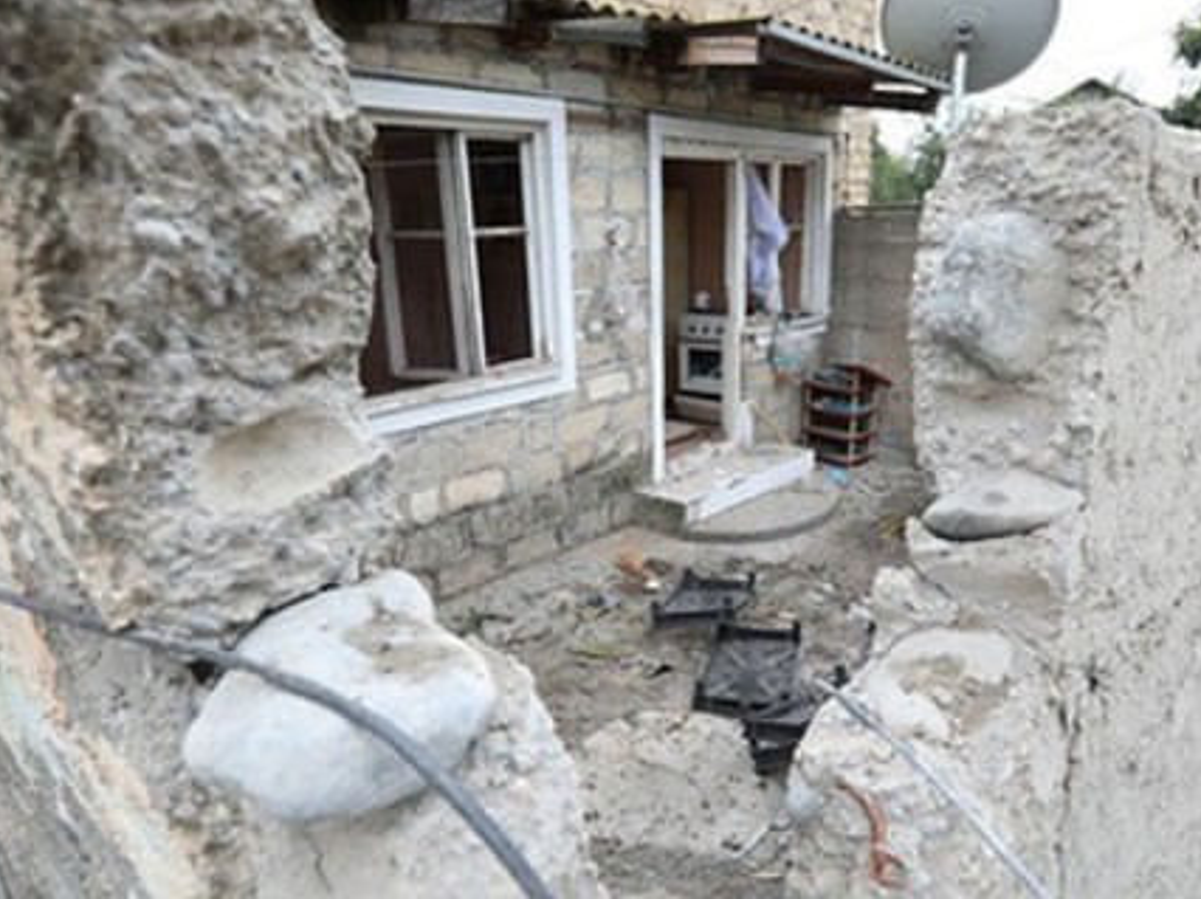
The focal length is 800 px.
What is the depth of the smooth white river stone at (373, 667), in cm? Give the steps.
Endpoints: (198, 779), (423, 584)
Actual span: about 27.9 cm
Apparent span = sqrt((423 - 198)^2 + (779 - 584)^2) = 298 px
Distance from the camera = focal length * actual span / apparent span = 800 * 27.9 / 298 = 74.9 cm
